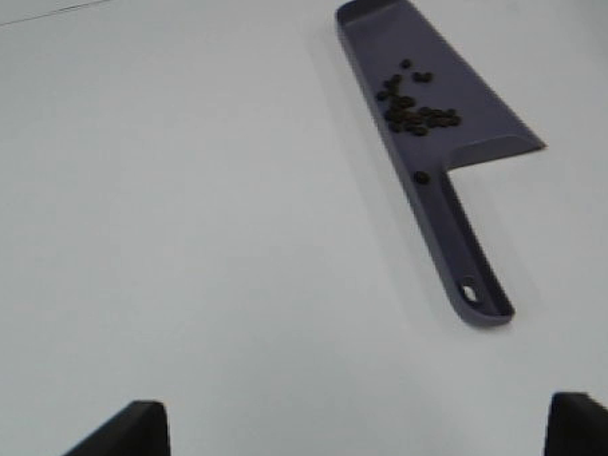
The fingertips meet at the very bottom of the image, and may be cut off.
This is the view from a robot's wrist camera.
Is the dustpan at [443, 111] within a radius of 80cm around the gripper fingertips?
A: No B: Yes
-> B: Yes
